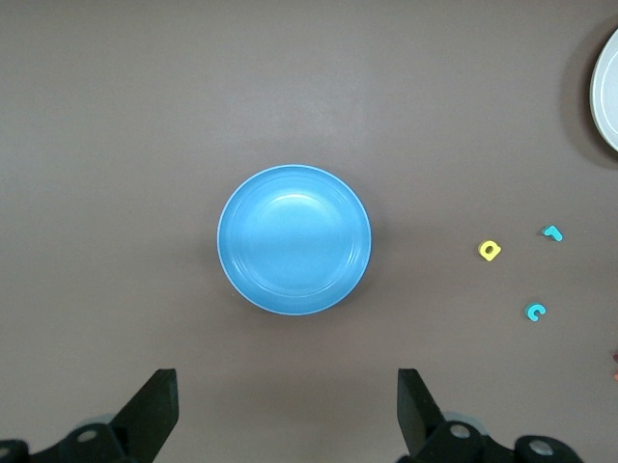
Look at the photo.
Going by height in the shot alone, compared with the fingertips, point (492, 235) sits higher.
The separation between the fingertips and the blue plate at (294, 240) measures 0.34 m.
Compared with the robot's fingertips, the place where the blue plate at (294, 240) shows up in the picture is higher.
